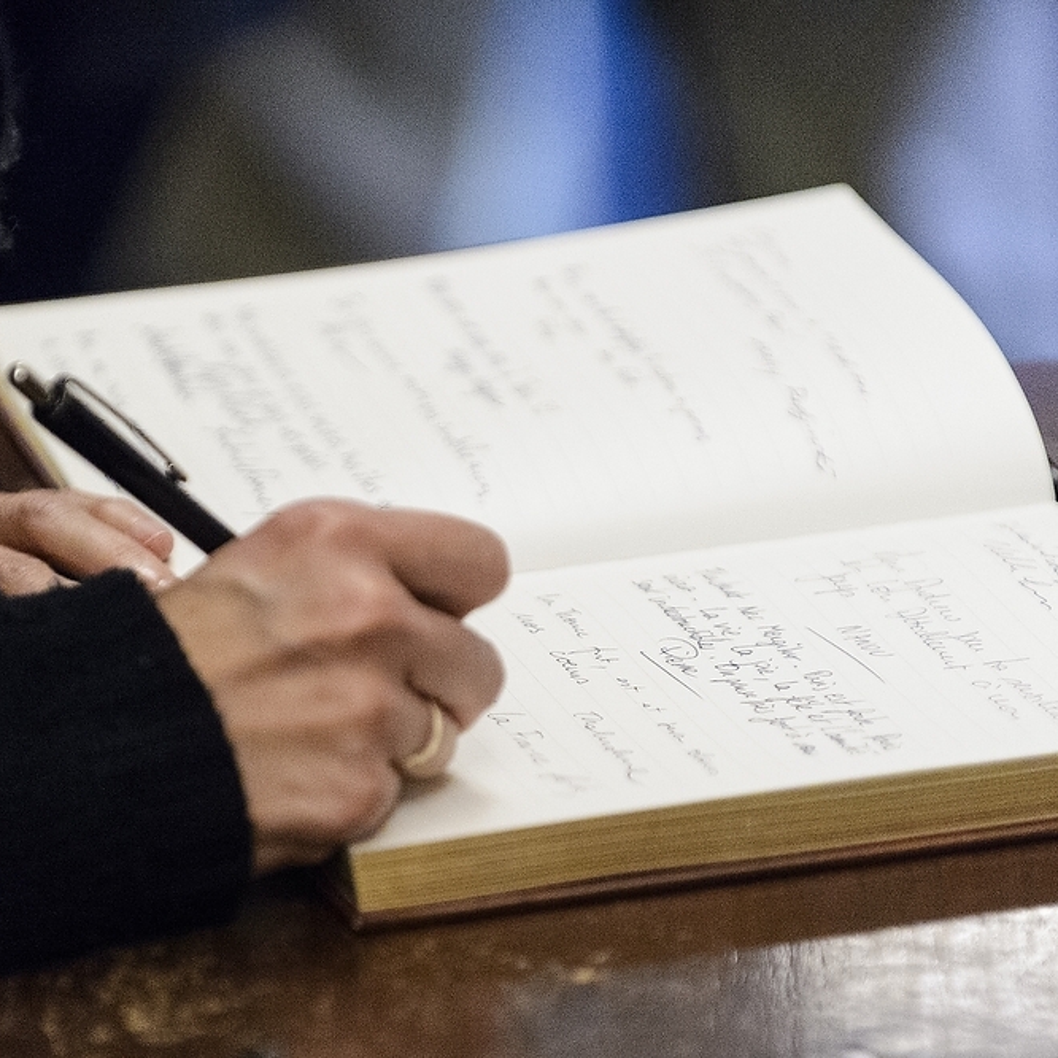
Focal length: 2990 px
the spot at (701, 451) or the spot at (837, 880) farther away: The spot at (701, 451)
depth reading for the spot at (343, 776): 0.59 m
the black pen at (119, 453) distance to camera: 0.72 m
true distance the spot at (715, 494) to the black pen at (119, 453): 0.15 m
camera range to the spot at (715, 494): 0.74 m
